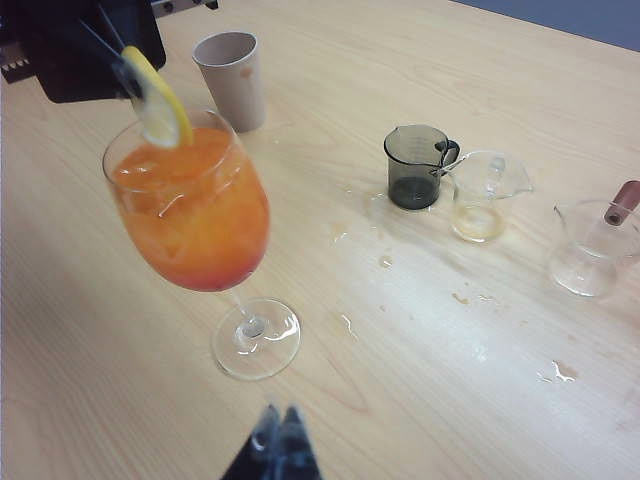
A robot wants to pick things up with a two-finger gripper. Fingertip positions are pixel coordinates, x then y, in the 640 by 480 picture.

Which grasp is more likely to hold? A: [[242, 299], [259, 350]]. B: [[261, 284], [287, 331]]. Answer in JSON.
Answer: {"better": "A", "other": "misses"}

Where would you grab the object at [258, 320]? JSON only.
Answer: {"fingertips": [[233, 304], [267, 346]]}

